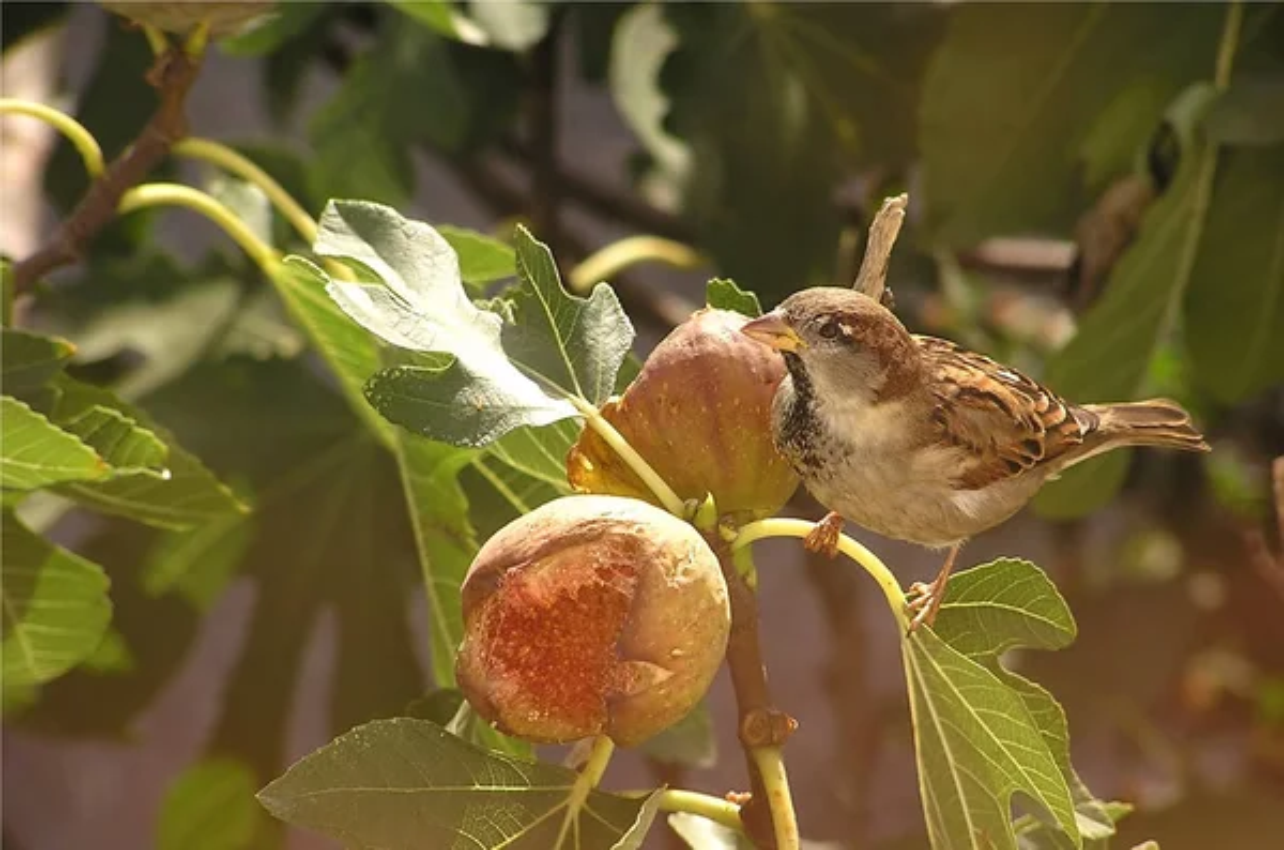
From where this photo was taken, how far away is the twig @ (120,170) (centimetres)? Looks like 56.4 cm.
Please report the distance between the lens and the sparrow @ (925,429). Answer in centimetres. I'd say 42.7 cm.
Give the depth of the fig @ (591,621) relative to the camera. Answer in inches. 16.4 in or so.
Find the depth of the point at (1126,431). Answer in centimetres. Somewhere near 47.0 cm.
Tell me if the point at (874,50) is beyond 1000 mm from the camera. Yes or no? no
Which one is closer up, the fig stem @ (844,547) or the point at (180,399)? The closer one is the fig stem @ (844,547).
